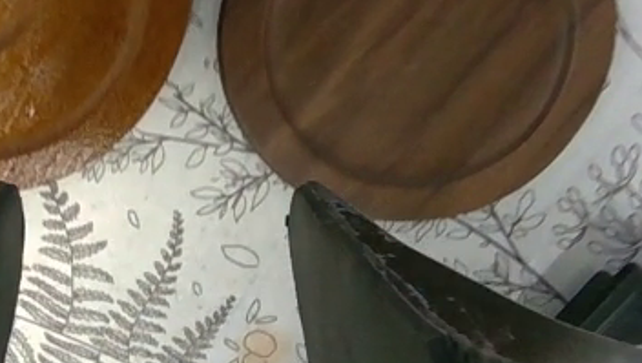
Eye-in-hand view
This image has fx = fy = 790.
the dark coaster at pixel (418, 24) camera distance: 18.7 cm.
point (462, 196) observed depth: 20.4 cm.
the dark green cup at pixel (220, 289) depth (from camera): Not in frame.
